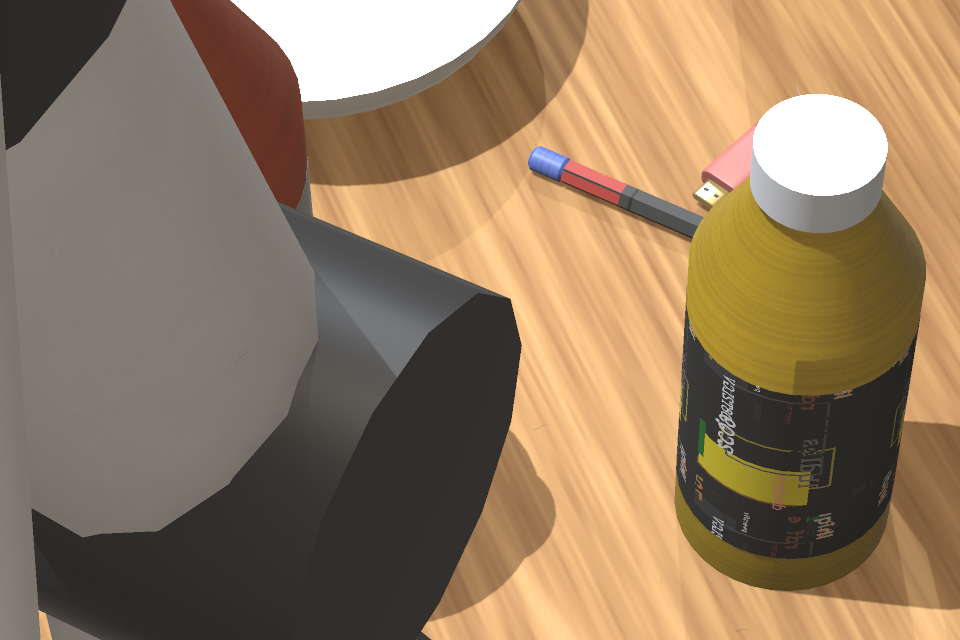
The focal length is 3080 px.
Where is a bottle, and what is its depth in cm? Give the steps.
Position in the image: (798, 353)
Edges: (684, 333), (914, 350)
Size in the image = √((914 - 684)² + (350 - 333)²) = 231 px
Physical size ≈ 5.4 cm
Distance from the camera = focal length × physical size / size in the image = 3080 × 5.4 / 231 = 72.0 cm
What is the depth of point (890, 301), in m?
0.70
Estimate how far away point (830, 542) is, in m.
0.77
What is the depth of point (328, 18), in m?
0.90
